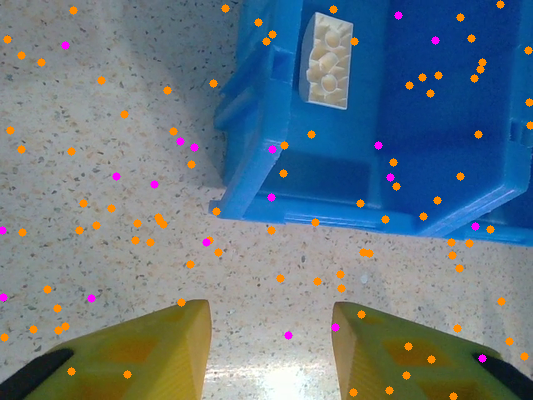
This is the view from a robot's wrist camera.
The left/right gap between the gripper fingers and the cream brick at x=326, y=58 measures 3.9cm to the right.
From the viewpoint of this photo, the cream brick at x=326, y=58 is 23.4cm away.
